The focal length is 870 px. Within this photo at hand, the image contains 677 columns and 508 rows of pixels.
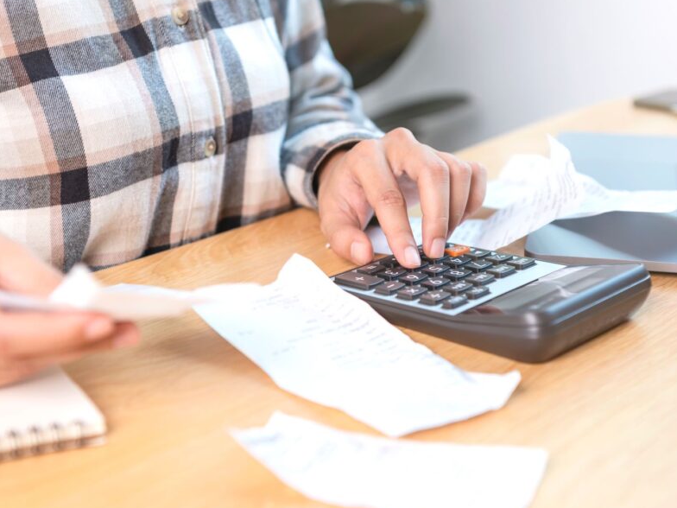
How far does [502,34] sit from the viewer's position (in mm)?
2180

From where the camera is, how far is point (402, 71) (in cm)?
247

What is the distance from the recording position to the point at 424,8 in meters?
2.05

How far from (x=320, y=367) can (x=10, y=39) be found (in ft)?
1.20

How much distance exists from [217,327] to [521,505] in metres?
0.24

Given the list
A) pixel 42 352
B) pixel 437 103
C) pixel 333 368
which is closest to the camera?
pixel 42 352

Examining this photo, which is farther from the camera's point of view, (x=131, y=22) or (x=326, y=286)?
(x=131, y=22)

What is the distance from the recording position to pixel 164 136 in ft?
2.38

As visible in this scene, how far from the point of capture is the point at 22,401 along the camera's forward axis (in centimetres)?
43

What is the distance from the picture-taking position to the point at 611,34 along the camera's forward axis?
1.92 meters

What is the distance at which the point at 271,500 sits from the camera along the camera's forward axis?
375 mm

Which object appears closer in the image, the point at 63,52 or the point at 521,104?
the point at 63,52

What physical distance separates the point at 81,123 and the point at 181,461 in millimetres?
359

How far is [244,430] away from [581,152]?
57 centimetres

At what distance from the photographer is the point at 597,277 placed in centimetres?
52

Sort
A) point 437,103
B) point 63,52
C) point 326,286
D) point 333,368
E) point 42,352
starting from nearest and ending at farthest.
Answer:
1. point 42,352
2. point 333,368
3. point 326,286
4. point 63,52
5. point 437,103

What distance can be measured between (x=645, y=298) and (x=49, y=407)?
35 centimetres

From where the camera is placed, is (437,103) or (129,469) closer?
(129,469)

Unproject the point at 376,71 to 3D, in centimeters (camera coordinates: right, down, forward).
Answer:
(9, -44, 211)

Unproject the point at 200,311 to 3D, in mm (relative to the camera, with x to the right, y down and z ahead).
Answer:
(-89, 37, 559)

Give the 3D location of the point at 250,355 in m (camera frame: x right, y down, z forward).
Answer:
(-0.05, 0.06, 0.50)

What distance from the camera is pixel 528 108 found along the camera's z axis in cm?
216

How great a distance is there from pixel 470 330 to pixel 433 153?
21cm
